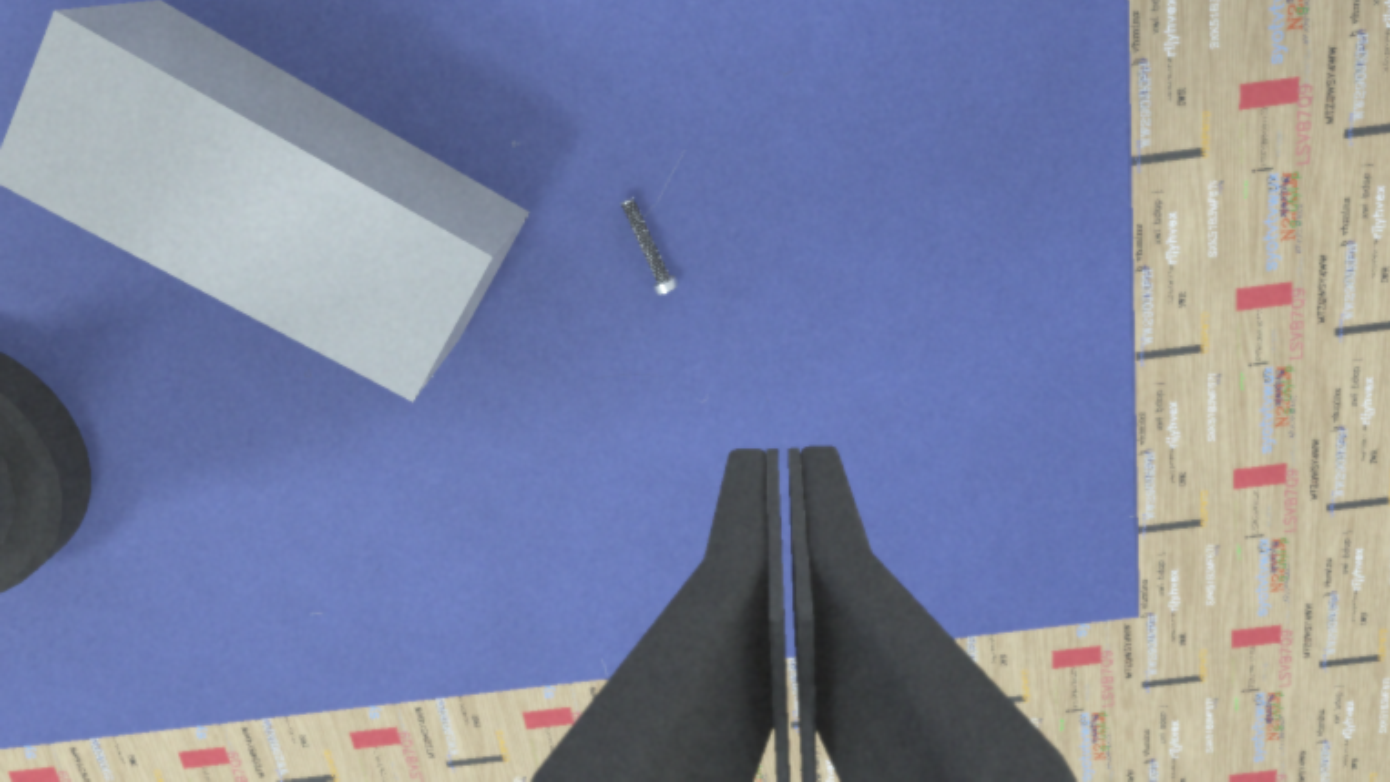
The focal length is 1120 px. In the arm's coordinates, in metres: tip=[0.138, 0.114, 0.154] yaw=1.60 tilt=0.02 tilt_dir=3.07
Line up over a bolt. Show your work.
Bolt: at (649, 248)
Going straight down, the gripper lands at: (767, 172)
Offset right in the picture ≈ -0.037 m
Offset up in the picture ≈ -0.021 m
Picture right, in the arm's axes = (cos(yaw), sin(yaw)) = (cos(1.60), sin(1.60)) = (-0.029, 1.000)
Picture up, in the arm's axes = (-sin(yaw), cos(yaw)) = (-1.000, -0.029)
Move = offset right × picture right + offset up × picture up = -0.037 × (-0.029, 1.000) + (-0.021) × (-1.000, -0.029) = (0.022, -0.036) m
Goal = tip + move = (0.138, 0.114) + (0.022, -0.036) = (0.160, 0.078) m
Distance to move = √(0.022² + (-0.036)²) = 0.042 m
Lined up to begin with (within 0.02 m)? 0.042 ≥ 0.02, so no
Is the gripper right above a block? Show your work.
Block: at (255, 188)
Going straight down, the gripper lands at: (767, 172)
Offset right in the picture ≈ -0.134 m
Offset up in the picture ≈ 0.011 m
Picture right, in the arm's axes = (cos(yaw), sin(yaw)) = (cos(1.60), sin(1.60)) = (-0.029, 1.000)
Picture up, in the arm's axes = (-sin(yaw), cos(yaw)) = (-1.000, -0.029)
Move = offset right × picture right + offset up × picture up = -0.134 × (-0.029, 1.000) + 0.011 × (-1.000, -0.029) = (-0.007, -0.134) m
Goal = tip + move = (0.138, 0.114) + (-0.007, -0.134) = (0.131, -0.020) m
Distance to move = √((-0.007)² + (-0.134)²) = 0.134 m
Lined up (within 0.02 m)? 0.134 ≥ 0.02, so no
